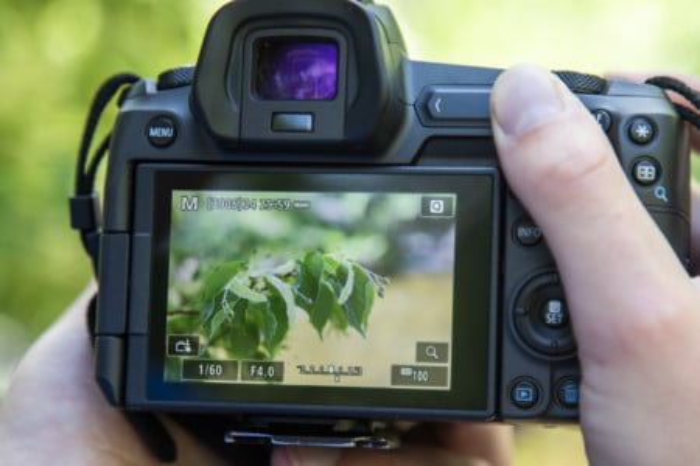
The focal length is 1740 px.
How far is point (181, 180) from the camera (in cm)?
40.8
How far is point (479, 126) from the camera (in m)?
0.404
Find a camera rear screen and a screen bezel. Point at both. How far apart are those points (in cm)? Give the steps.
Camera rear screen: at (319, 286), depth ≈ 40.2 cm
Screen bezel: at (333, 398), depth ≈ 40.2 cm
Difference across the image ≈ 2.6 cm
Depth difference = 40.2 - 40.2 = 0.0 cm
Straight-line distance = √(difference across the image² + depth difference²) = √(2.6² + 0.0²) = 2.6 cm
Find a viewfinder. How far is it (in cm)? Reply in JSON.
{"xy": [296, 70], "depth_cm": 40.7}
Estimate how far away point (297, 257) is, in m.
0.402
